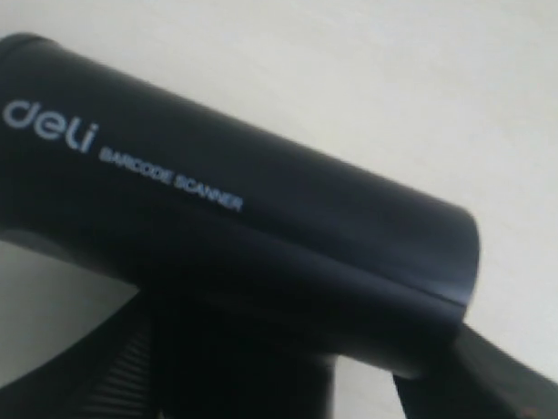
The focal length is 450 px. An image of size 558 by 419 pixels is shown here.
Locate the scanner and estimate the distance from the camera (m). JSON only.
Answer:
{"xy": [219, 225], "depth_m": 0.078}

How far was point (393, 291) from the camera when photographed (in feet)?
0.268

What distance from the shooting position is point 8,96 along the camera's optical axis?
78 millimetres

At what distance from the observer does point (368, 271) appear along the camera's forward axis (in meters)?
0.081

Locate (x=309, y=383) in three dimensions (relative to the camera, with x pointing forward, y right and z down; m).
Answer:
(0.108, 0.007, 0.041)

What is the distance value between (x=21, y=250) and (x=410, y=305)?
12.3 cm

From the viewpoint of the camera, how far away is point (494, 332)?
150 millimetres

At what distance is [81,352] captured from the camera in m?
0.083

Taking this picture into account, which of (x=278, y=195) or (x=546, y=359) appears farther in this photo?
(x=546, y=359)

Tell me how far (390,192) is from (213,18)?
0.351ft

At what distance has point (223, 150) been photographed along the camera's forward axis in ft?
0.269

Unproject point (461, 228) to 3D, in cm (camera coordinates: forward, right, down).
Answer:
(8.8, 3.5, 0.4)

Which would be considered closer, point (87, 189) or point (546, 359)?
point (87, 189)

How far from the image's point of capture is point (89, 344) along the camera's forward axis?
0.279 ft

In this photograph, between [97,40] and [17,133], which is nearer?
[17,133]

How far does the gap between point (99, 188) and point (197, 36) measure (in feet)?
0.327

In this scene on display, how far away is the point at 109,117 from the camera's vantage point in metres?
0.079

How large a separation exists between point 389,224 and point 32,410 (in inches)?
2.49
